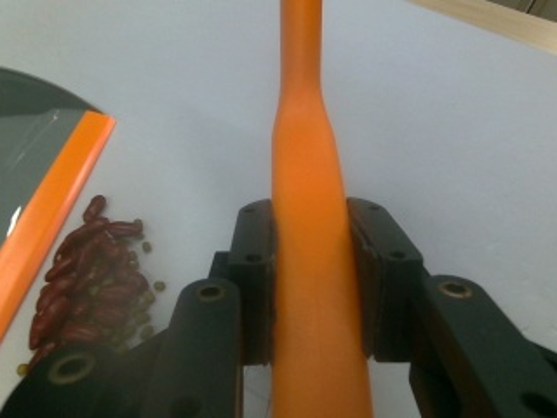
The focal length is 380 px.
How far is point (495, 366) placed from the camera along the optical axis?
0.051 m

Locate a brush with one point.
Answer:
(303, 131)

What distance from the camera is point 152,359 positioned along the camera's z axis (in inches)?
2.55

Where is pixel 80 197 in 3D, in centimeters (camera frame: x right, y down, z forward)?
(-10.0, -0.6, 19.0)

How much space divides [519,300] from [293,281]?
0.441 feet

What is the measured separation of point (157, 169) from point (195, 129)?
36mm

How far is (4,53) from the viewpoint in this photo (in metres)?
0.261

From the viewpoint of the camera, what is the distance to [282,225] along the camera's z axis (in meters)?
0.097

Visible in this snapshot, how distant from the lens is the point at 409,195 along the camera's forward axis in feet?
0.656

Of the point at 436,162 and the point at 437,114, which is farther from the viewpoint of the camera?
the point at 437,114

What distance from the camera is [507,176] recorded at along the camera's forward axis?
0.211 m

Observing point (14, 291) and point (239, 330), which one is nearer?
point (239, 330)

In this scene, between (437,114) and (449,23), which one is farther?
(449,23)

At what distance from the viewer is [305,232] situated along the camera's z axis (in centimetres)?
9.4

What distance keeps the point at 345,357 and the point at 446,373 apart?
1.9 cm

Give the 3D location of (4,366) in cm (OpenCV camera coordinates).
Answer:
(-10.5, 6.0, 14.3)

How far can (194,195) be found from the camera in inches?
7.62

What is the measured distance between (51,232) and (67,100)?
0.330 feet
